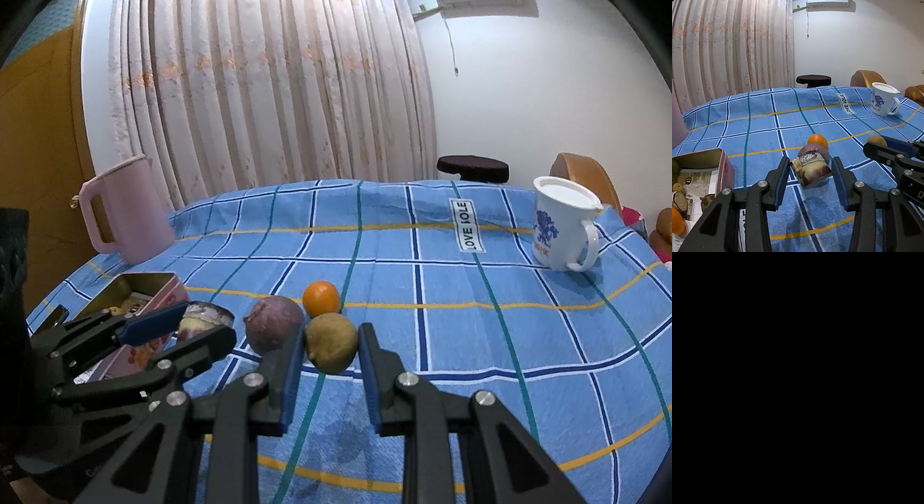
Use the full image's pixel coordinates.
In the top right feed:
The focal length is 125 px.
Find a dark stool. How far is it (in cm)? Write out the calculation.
Pixel: (813, 80)
Edge pixels: (796, 82), (831, 79)
Size in pixels = sqrt((831 - 796)^2 + (82 - 79)^2) = 35 px
Actual size: about 58.7 cm
Depth = focal length * actual size / size in pixels = 125 * 58.7 / 35 = 209.6 cm
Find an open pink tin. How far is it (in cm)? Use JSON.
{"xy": [724, 171], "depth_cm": 14.1}
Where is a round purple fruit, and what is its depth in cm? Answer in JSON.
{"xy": [824, 151], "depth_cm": 17.2}
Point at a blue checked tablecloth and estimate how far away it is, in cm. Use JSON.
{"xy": [759, 122], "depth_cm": 32.7}
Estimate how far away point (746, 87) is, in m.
1.242
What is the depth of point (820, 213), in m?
0.132
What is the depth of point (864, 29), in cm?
170.1
